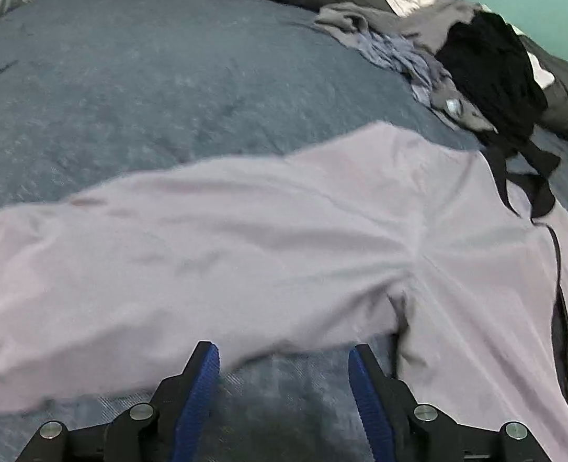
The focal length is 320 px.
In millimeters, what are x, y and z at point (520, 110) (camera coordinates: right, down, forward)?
(486, -264, 501)

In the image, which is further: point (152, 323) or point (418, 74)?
point (418, 74)

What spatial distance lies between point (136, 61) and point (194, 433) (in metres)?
0.399

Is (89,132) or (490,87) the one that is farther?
(490,87)

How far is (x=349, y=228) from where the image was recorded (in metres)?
0.218

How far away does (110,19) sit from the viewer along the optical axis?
0.398 metres

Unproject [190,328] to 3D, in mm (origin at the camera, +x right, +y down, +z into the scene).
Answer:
(-46, 47, 147)

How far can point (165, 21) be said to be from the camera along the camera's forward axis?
16.44 inches

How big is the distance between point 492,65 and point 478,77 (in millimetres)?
66

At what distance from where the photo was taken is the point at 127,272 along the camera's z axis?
162 mm

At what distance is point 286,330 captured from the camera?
0.164 meters

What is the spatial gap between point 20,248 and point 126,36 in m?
0.377

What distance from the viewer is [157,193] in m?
0.205

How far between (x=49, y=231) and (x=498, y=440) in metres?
0.235

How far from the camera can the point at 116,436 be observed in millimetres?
63

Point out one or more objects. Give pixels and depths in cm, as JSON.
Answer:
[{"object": "pale lilac-grey jacket", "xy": [464, 283], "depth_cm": 22.4}, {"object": "blue bed cover", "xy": [71, 89], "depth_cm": 27.1}]

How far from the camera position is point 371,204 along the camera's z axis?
0.814 ft
